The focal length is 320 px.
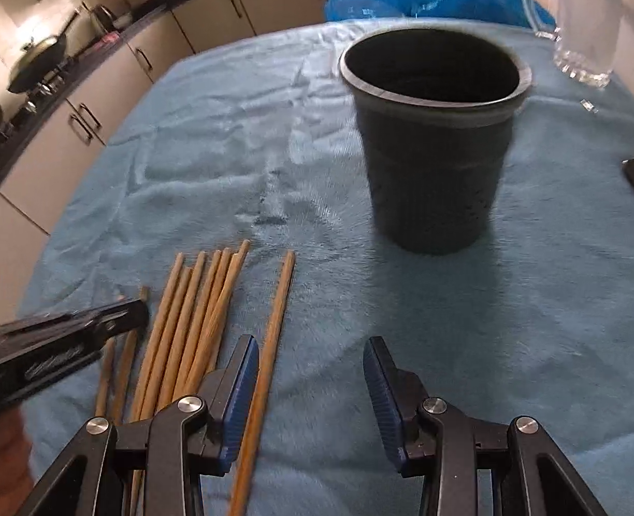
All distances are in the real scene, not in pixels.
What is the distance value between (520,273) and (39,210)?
1.115m

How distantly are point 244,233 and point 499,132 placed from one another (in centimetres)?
16.7

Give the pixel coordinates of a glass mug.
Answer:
[579,22]

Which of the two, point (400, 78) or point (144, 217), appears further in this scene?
point (144, 217)

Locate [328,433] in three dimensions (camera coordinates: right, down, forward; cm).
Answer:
(0.6, 8.5, 13.9)

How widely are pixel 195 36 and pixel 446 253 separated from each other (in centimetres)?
164.4

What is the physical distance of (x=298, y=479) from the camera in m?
0.129

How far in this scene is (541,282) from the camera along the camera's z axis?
14.7 centimetres

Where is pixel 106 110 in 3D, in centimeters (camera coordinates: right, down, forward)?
(-77.0, -54.8, 89.0)

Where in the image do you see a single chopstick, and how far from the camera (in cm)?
(271, 338), 16.8 cm

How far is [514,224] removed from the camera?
168 mm

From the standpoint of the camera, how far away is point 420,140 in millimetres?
106

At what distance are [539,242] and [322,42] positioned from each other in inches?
14.00

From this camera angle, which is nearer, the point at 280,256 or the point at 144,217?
the point at 280,256

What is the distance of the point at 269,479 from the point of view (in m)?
0.131

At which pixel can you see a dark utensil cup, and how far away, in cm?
(434, 152), 10.8 cm

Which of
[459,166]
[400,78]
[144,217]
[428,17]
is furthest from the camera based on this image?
[428,17]

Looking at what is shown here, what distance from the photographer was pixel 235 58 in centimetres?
39.0

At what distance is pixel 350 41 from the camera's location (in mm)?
334

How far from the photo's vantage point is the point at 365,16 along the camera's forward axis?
49.9cm
